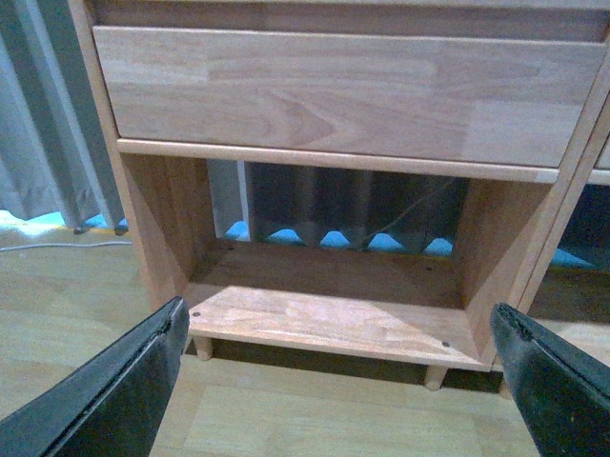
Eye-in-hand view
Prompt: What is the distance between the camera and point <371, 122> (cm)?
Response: 43.2 centimeters

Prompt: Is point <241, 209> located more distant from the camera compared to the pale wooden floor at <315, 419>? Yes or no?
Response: yes

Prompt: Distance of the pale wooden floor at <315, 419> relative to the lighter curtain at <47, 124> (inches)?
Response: 38.1 inches

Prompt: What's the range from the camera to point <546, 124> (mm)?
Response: 407 millimeters

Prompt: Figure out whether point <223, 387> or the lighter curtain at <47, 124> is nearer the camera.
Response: point <223, 387>

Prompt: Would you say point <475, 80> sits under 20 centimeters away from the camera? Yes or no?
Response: no

